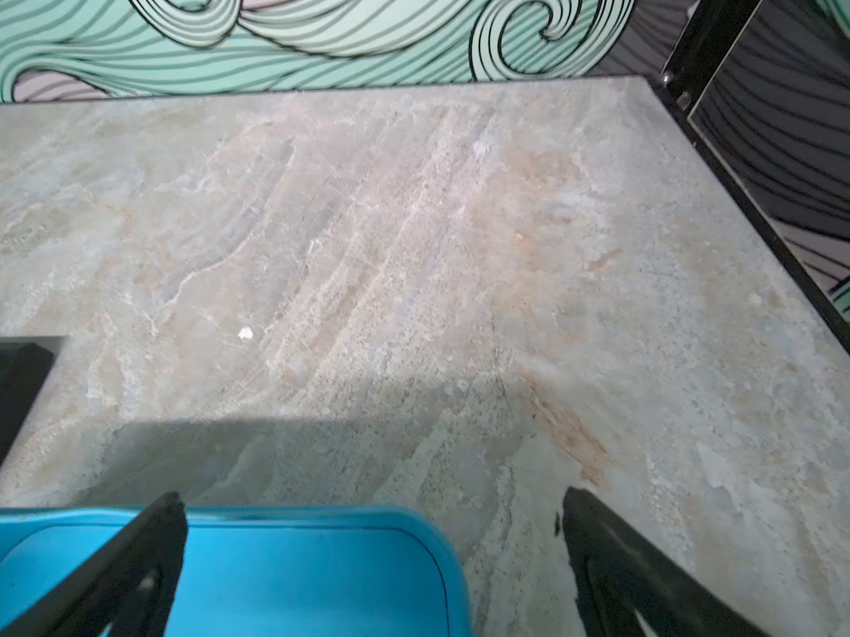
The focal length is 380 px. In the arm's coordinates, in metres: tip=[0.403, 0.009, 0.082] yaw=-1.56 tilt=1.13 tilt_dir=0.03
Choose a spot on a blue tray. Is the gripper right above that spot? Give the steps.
Blue tray: at (331, 570)
Going straight down, the gripper lands at: (373, 549)
Gap right in the picture: about -0.016 m
Gap up in the picture: about -0.007 m
Picture right, in the arm's axes = (cos(yaw), sin(yaw)) = (cos(-1.56), sin(-1.56)) = (0.011, -1.000)
Picture up, in the arm's axes = (-sin(yaw), cos(yaw)) = (1.000, 0.011)
Move = gap right * picture right + gap up * picture up = -0.016 * (0.011, -1.000) + (-0.007) * (1.000, 0.011) = (-0.007, 0.016) m
Goal = tip + move = (0.403, 0.009) + (-0.007, 0.016) = (0.396, 0.025) m
Distance to move = sqrt((-0.007)^2 + 0.016^2) = 0.017 m
Lined up (within 0.02 m)? 0.017 < 0.02, so yes
